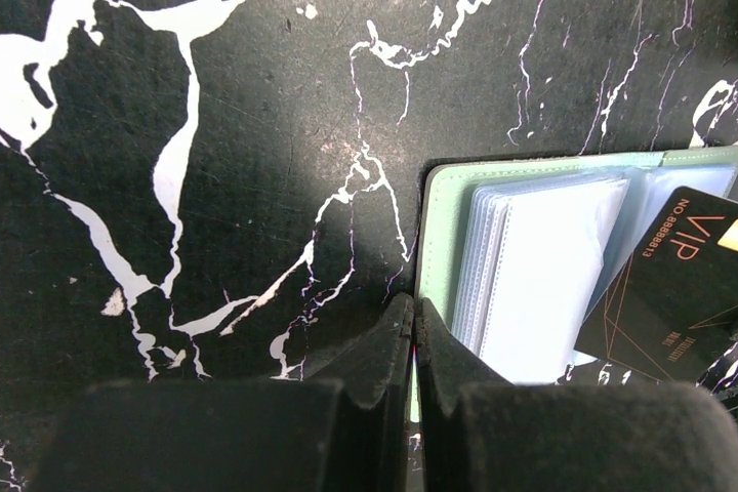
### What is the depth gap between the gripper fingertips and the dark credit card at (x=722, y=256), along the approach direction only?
Still 0.013m.

